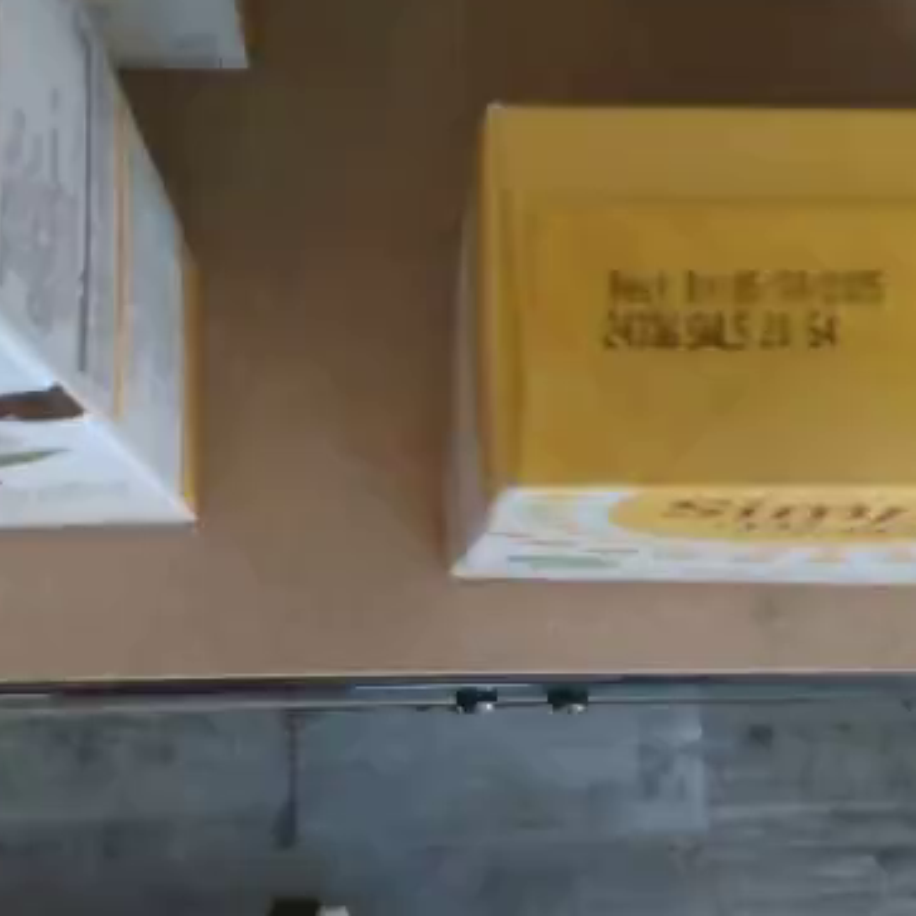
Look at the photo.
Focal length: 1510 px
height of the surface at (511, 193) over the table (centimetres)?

13.5

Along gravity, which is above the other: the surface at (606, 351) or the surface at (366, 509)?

surface at (606, 351)

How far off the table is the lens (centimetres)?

29.8

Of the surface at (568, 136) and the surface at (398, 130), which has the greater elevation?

surface at (568, 136)

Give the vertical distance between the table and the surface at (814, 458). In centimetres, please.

13.5

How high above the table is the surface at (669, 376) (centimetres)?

13.6

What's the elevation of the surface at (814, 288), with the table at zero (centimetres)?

13.6

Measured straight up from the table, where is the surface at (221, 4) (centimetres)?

3.1

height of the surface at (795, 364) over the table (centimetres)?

13.6

